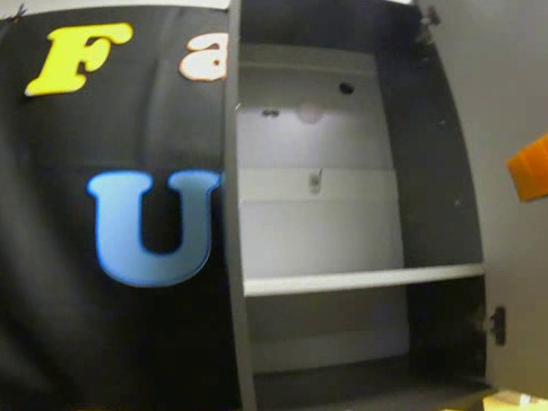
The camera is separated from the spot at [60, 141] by 826 mm.
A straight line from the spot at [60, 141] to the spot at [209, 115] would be 413 mm long.
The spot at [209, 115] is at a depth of 965 mm.
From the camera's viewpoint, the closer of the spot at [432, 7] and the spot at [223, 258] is the spot at [432, 7].
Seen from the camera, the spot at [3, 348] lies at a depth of 649 mm.
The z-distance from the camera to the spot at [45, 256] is 740 mm.
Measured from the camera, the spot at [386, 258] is 726 mm away.
